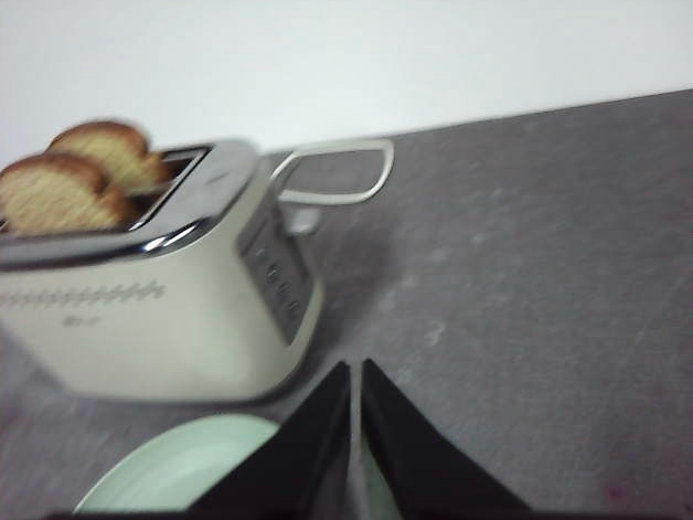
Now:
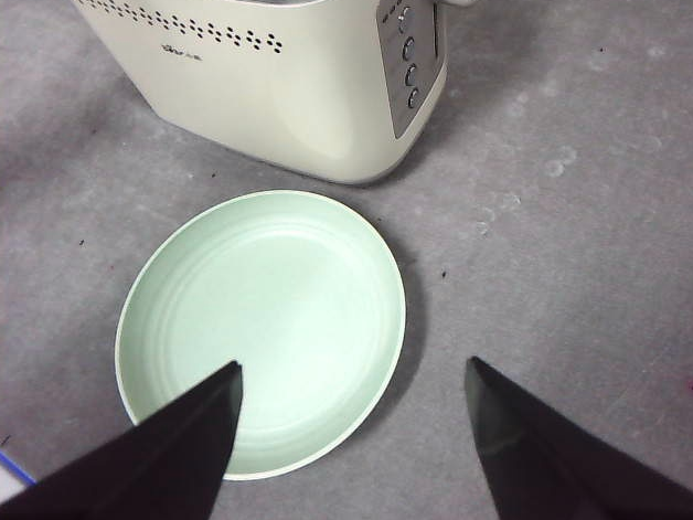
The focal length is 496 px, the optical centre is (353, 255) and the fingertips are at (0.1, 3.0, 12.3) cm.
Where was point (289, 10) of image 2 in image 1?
[164, 260]
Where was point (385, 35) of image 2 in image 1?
[249, 264]
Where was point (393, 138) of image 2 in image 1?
[283, 347]
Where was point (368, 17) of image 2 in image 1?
[229, 252]
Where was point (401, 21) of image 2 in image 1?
[262, 252]
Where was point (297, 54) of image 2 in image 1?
[178, 293]
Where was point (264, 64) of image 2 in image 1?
[153, 309]
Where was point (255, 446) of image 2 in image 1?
out of view
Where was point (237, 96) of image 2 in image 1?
[136, 345]
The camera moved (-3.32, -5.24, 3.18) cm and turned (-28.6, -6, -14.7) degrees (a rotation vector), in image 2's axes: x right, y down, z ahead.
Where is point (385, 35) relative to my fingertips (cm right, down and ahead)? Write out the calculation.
Same point in image 1: (249, 264)
Lens distortion: small
With the camera's turn undone = (249, 264) rotated by (28.6, 6, 14.7) degrees = (328, -24)
Parallax in y = -24 - 35 = -59 px
Pixels from centre = -24 - 255 = -279 px
Depth = (focal length * move down - pixels from centre * move ahead) / parallax = (496 * (-5.24) - (-279) * 3.18) / (-59) = (-2599.04 - (-887.22)) / (-59) = -1711.82 / (-59) = 29.0 cm
Right of the camera = (x - centre x) * depth / focal length = (385 - 353) * 29.0 / 496 = 1.9 cm
Down from the camera = (y - centre y) * depth / focal length = (35 - 255) * 29.0 / 496 = -12.9 cm
From the fingertips = (right, down, depth) - fingertips = (1.9, -12.9, 29.0) - (0.1, 3.0, 12.3) = (1.8, -15.9, 16.7) cm
Between the fingers? no
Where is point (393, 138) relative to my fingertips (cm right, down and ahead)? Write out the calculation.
Same point in image 1: (283, 347)
Lens distortion: small
With the camera's turn undone = (283, 347) rotated by (28.6, 6, 14.7) degrees = (345, 81)
Parallax in y = 81 - 138 = -57 px
Pixels from centre = 81 - 255 = -174 px
Depth = (focal length * move down - pixels from centre * move ahead) / parallax = (496 * (-5.24) - (-174) * 3.18) / (-57) = (-2599.04 - (-553.32)) / (-57) = -2045.72 / (-57) = 35.9 cm
Right of the camera = (x - centre x) * depth / focal length = (393 - 353) * 35.9 / 496 = 2.9 cm
Down from the camera = (y - centre y) * depth / focal length = (138 - 255) * 35.9 / 496 = -8.5 cm
From the fingertips = (right, down, depth) - fingertips = (2.9, -8.5, 35.9) - (0.1, 3.0, 12.3) = (2.8, -11.5, 23.6) cm
Between the fingers? no
